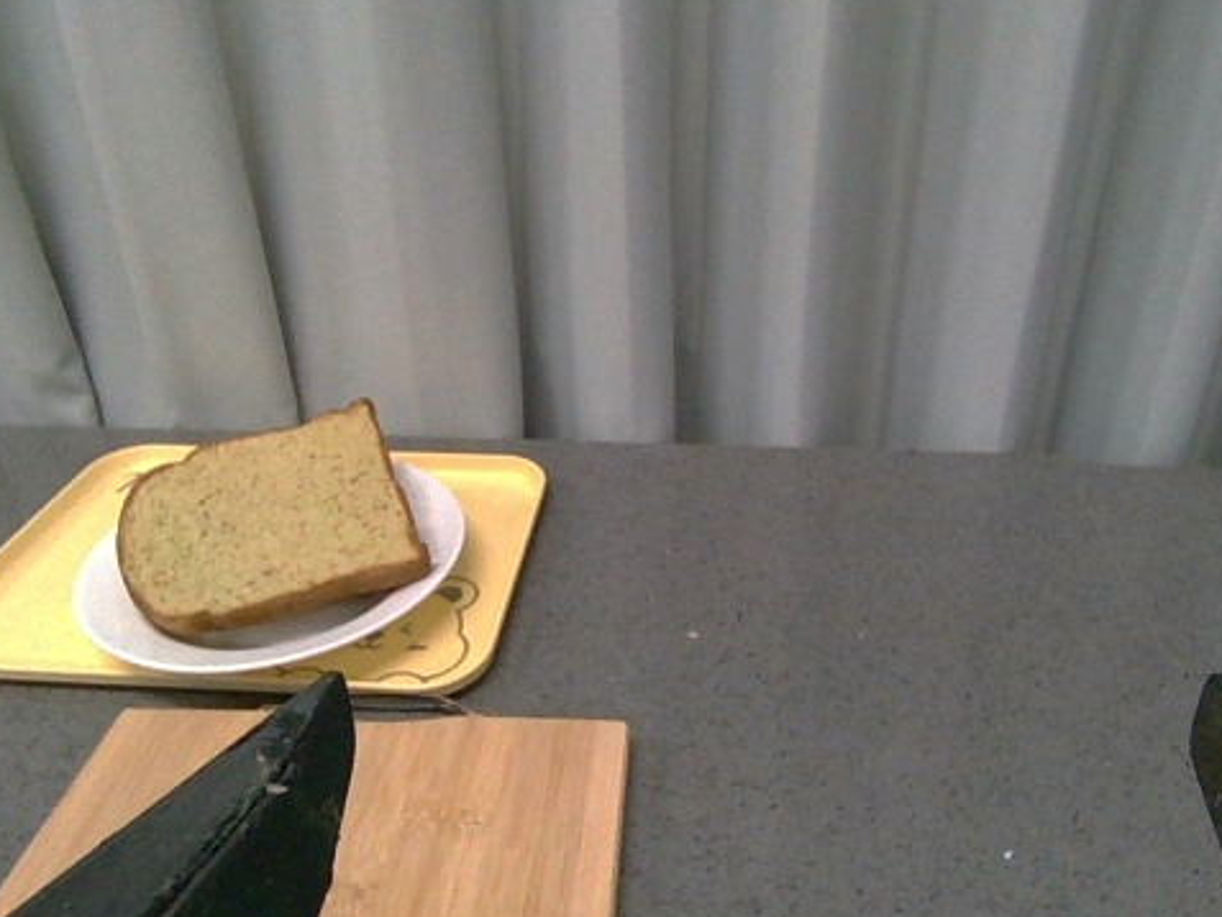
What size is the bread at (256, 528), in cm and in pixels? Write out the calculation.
True size: about 14.3 cm
Opposite edges: (122, 568), (397, 487)
Apparent size = sqrt((397 - 122)^2 + (568 - 487)^2) = 287 px
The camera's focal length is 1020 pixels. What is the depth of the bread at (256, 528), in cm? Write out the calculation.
Distance = focal length * true size / apparent size = 1020 * 14.3 / 287 = 50.8 cm
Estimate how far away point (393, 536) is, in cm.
52.6
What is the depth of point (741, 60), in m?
0.629
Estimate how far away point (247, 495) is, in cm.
54.0
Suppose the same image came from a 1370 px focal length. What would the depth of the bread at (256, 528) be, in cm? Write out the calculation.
Distance = focal length * true size / apparent size = 1370 * 14.3 / 287 = 68.3 cm
